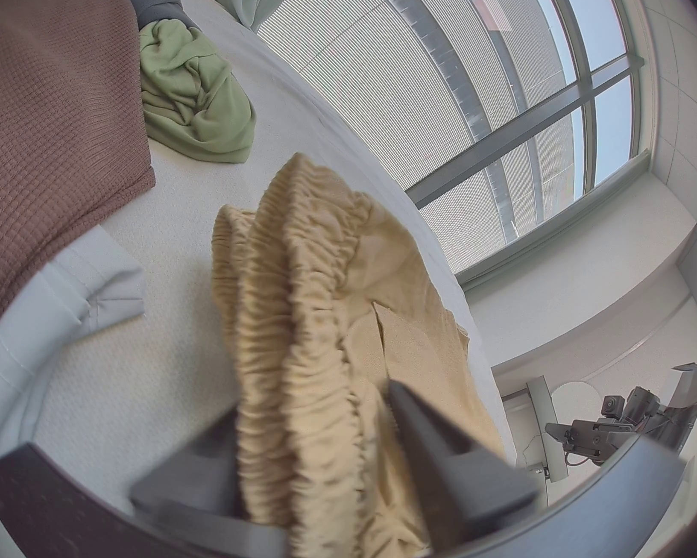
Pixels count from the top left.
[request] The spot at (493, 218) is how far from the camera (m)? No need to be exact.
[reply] Its depth is about 1.53 m.
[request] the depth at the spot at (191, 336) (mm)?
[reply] Around 70 mm.
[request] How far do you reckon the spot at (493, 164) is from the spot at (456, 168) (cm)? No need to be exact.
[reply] ~27 cm
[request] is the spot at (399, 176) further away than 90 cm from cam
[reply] yes
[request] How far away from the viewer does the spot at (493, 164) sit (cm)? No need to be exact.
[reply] I'd say 120 cm.
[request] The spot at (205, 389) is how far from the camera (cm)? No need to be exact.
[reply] 7 cm, roughly.
